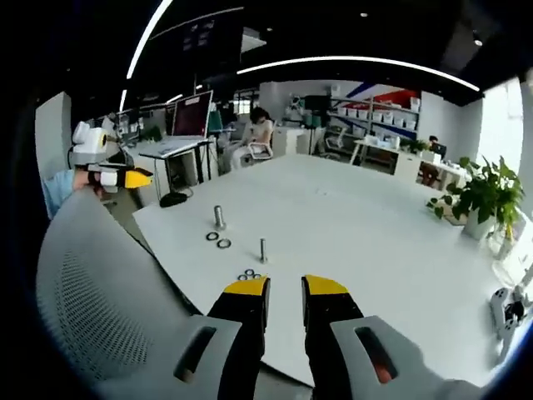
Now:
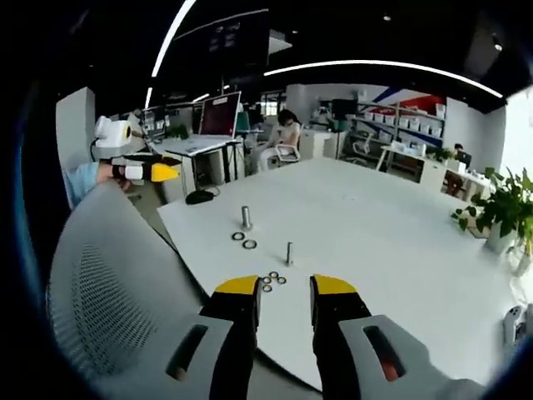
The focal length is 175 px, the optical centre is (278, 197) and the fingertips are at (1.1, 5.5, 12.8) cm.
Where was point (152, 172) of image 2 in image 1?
[126, 179]
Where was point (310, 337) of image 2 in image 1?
[302, 337]
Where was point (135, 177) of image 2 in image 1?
[109, 184]
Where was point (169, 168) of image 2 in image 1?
[142, 175]
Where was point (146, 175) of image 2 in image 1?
[120, 182]
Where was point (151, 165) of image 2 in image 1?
[125, 171]
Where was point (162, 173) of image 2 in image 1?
[136, 180]
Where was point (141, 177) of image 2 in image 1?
[115, 184]
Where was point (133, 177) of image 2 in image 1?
[108, 184]
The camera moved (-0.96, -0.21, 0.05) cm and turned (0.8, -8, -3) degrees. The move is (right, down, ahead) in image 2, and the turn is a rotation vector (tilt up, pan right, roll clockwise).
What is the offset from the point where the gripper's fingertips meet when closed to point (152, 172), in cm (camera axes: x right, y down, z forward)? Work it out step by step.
Same point in image 1: (126, 179)
Lens distortion: too large to triangulate
Depth by eye ≈ 22.5 cm
Right of the camera ≈ -20.2 cm
Down from the camera ≈ -3.9 cm
Offset = (right, down, depth) - fingertips = (-20.2, -3.9, 22.5) - (1.1, 5.5, 12.8) = (-21.3, -9.4, 9.7) cm
If I closed now, would that point be between the fingertips? no
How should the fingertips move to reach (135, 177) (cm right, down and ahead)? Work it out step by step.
Same point in image 1: (109, 184)
Lens distortion: too large to triangulate
Depth by eye ≈ 20.6 cm
Right of the camera ≈ -22.7 cm
Down from the camera ≈ -3.0 cm
Offset = (right, down, depth) - fingertips = (-22.7, -3.0, 20.6) - (1.1, 5.5, 12.8) = (-23.8, -8.5, 7.8) cm
If I closed now, would that point be between the fingertips? no
